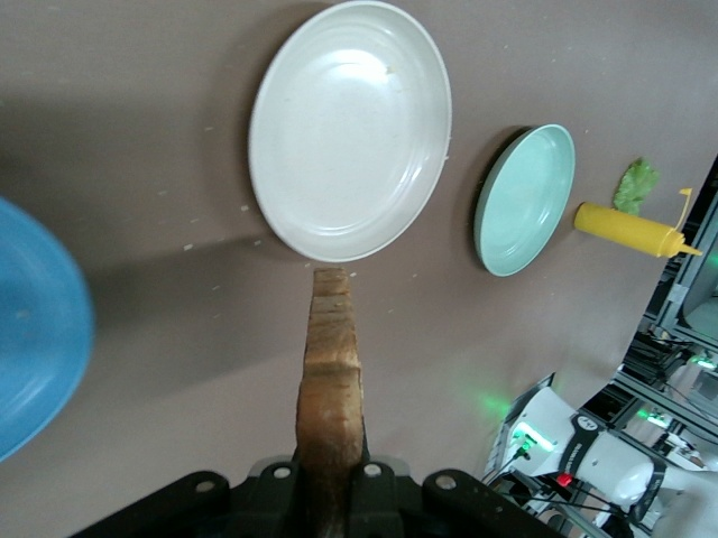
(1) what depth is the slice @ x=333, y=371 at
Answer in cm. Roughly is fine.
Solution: 13 cm
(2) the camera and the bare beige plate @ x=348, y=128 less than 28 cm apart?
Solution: no
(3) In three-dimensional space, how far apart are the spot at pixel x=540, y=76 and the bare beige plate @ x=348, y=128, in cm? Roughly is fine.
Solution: 30 cm
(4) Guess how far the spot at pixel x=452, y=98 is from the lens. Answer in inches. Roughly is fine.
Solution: 17 in
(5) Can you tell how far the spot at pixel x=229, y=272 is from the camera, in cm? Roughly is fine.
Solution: 35 cm
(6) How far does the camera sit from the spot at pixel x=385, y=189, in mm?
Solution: 408 mm
